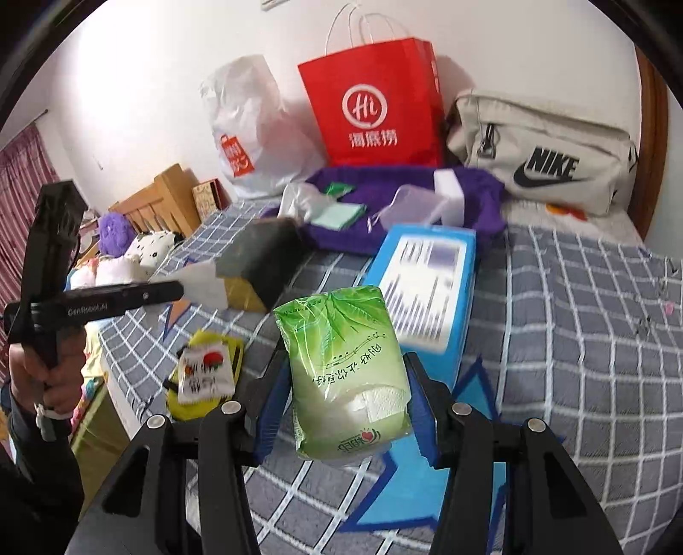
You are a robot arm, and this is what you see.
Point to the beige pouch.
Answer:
(546, 157)
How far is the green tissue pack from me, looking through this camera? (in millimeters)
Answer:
The depth is 106mm.
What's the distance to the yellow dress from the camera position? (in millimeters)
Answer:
I can't find the yellow dress in this picture.
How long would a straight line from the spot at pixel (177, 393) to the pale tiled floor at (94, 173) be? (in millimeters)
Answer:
I don't see a pale tiled floor.
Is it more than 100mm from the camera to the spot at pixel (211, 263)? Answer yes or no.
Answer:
yes
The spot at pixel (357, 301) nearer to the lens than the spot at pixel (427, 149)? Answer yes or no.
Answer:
yes
